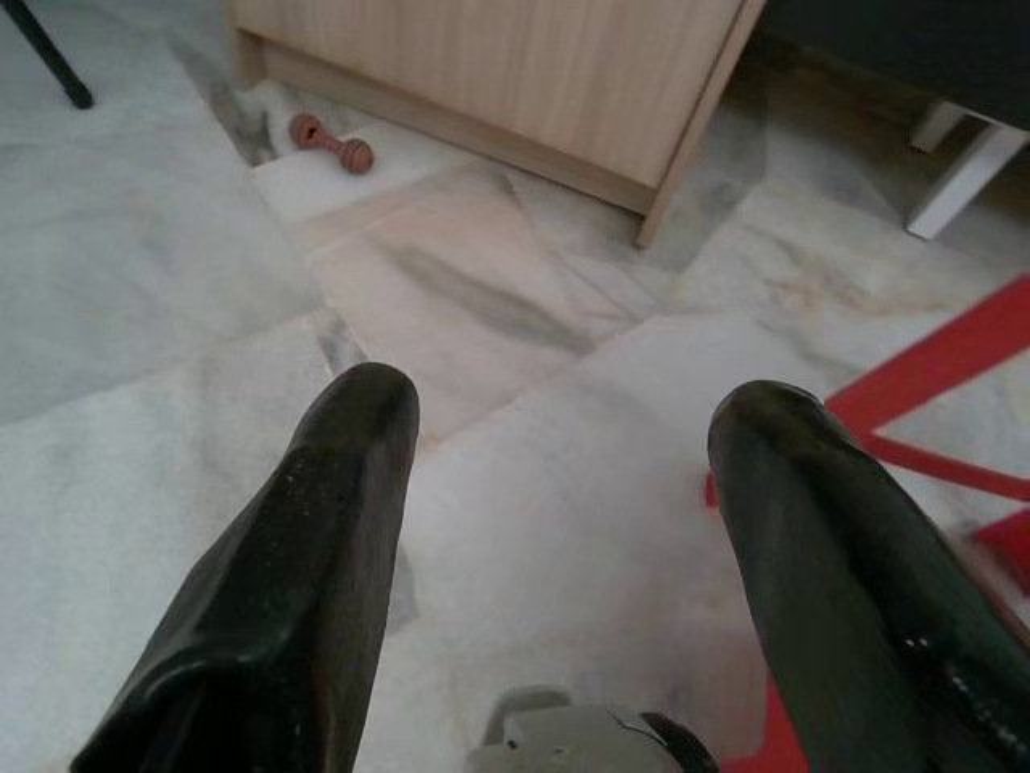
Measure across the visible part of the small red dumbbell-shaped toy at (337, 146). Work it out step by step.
Real span: about 11.4 cm
Edge pixels: (290, 123), (372, 164)
Span in pixels = sqrt((372 - 290)^2 + (164 - 123)^2) = 92 px
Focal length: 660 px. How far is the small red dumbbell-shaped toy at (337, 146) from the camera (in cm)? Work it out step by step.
Distance from the camera = focal length * real span / span in pixels = 660 * 11.4 / 92 = 81.8 cm
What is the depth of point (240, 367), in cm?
62.8
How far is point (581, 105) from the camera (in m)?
0.70
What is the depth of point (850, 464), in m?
0.07
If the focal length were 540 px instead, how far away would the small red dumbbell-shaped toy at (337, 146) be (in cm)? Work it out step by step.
Distance from the camera = focal length * real span / span in pixels = 540 * 11.4 / 92 = 66.9 cm
